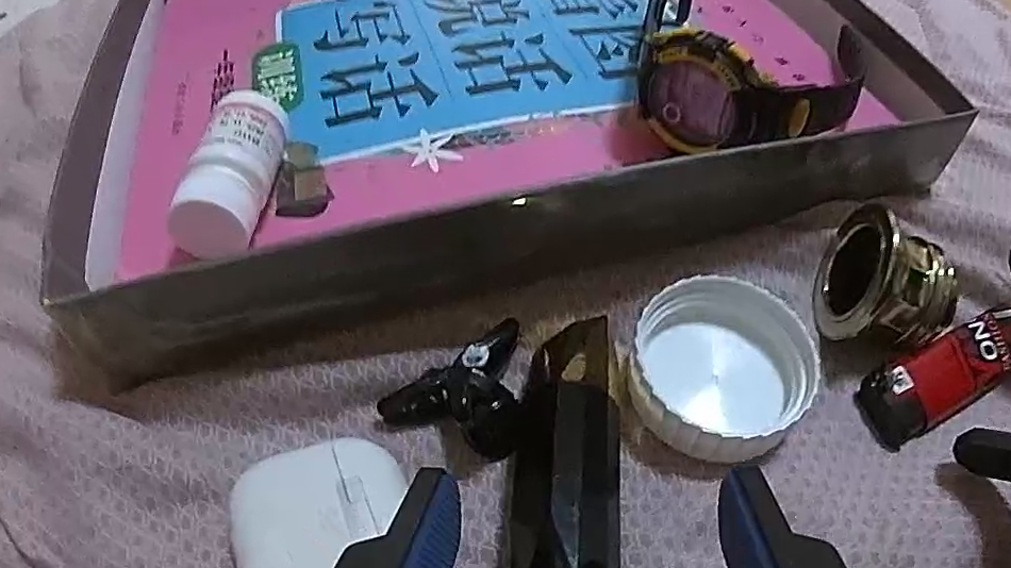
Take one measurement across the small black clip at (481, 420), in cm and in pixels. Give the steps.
Physical size ≈ 2.7 cm
Opposite edges: (446, 366), (505, 457)
Apparent size = √((505 − 446)² + (457 − 366)²) = 108 px
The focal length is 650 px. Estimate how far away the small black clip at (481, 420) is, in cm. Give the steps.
Depth = focal length × physical size / apparent size = 650 × 2.7 / 108 = 16.3 cm
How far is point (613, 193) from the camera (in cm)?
16.4
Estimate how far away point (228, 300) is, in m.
0.138
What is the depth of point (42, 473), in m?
0.120
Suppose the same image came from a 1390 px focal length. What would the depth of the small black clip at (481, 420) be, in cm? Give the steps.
Depth = focal length × physical size / apparent size = 1390 × 2.7 / 108 = 34.8 cm
